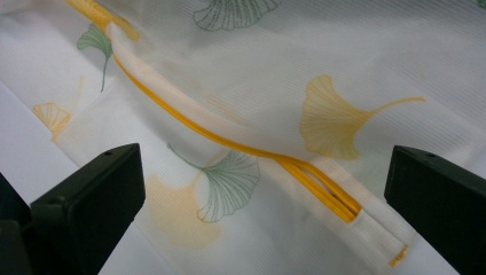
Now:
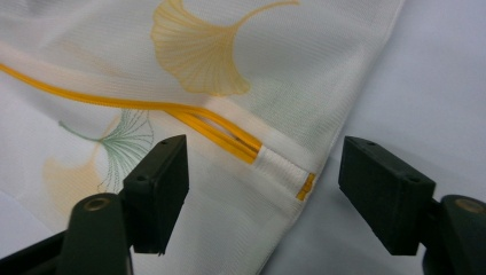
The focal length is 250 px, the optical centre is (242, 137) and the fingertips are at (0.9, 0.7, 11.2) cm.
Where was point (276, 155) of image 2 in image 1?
[374, 222]
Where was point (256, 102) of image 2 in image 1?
[361, 169]
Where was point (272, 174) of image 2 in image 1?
[368, 238]
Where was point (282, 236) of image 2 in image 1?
out of view
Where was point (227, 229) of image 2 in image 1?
out of view
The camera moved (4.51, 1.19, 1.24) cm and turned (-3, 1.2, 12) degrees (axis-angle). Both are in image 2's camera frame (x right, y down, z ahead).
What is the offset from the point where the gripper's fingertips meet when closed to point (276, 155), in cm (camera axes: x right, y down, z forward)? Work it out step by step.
Same point in image 1: (374, 222)
Lens distortion: small
With the camera's turn undone = (374, 222) rotated by (3, -1.2, -12) degrees = (379, 179)
Disparity in x = 379 - 276 = 103 px
Pixels from centre = 379 - 242 = 137 px
Depth = (focal length * move right - pixels from centre * move ahead) / disparity = (250 * 4.51 - 137 * 1.24) / 103 = (1127.5 - 169.88) / 103 = 957.62 / 103 = 9.3 cm
Right of the camera = (x - centre x) * depth / focal length = (276 - 242) * 9.3 / 250 = 1.3 cm
Down from the camera = (y - centre y) * depth / focal length = (155 - 137) * 9.3 / 250 = 0.7 cm
Offset = (right, down, depth) - fingertips = (1.3, 0.7, 9.3) - (0.9, 0.7, 11.2) = (0.4, 0.0, -1.9) cm
Between the fingers? yes
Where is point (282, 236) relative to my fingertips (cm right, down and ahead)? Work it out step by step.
Same point in image 1: out of view, so can't triangulate
Depth: about 9.9 cm
Right of the camera = (x - centre x) * depth / focal length = (282 - 242) * 9.9 / 250 = 1.6 cm
Down from the camera = (y - centre y) * depth / focal length = (236 - 137) * 9.9 / 250 = 3.9 cm
Offset = (right, down, depth) - fingertips = (1.6, 3.9, 9.9) - (0.9, 0.7, 11.2) = (0.7, 3.2, -1.3) cm
Between the fingers? no
